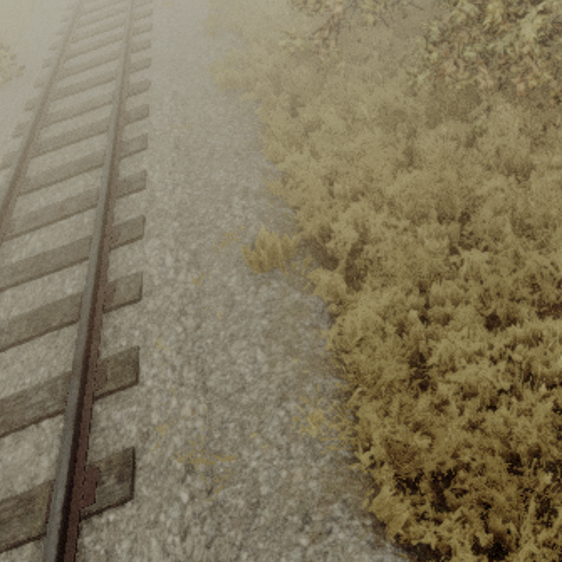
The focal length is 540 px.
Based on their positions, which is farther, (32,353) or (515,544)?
(32,353)

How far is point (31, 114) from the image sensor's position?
1044 centimetres

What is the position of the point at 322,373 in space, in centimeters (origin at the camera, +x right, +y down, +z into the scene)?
(41, 79, 497)

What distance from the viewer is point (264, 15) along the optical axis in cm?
1056

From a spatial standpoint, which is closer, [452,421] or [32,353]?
[452,421]

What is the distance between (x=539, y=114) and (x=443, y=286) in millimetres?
2831

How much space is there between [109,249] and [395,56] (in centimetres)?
533

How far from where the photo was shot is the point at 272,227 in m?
6.39

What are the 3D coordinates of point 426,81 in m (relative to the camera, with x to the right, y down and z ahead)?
(2.06, -2.81, 7.03)

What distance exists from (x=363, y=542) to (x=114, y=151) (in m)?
6.41

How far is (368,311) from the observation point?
5.11m

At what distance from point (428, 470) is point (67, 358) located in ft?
12.0

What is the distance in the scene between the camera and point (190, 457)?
4636mm

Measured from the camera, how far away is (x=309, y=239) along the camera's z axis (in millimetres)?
6454

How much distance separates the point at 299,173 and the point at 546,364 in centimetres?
364

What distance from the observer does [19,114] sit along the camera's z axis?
10598 millimetres

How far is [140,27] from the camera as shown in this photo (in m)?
11.9

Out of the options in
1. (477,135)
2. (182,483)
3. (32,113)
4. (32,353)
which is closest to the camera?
(182,483)

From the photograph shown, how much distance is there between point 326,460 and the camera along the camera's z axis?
14.4 feet

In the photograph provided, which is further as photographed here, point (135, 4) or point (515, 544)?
point (135, 4)

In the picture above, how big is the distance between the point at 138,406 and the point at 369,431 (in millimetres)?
2055

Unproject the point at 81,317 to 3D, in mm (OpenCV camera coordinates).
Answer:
(-1927, 312, 5760)

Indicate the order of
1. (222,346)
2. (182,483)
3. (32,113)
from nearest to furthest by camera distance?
(182,483) → (222,346) → (32,113)
